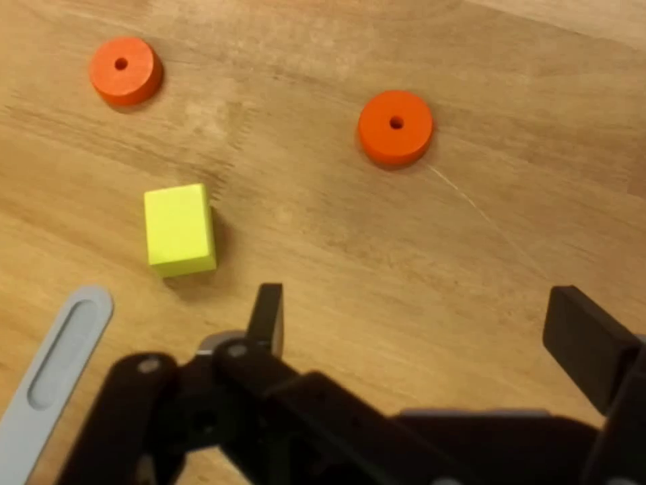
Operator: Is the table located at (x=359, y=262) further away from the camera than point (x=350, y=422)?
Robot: yes
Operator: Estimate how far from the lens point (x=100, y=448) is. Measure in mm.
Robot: 84 mm
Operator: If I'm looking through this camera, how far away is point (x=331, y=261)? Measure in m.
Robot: 0.239 m
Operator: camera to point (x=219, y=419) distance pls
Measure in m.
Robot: 0.115 m
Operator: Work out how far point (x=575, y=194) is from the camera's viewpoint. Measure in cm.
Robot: 23.8 cm
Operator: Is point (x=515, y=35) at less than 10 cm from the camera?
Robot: no
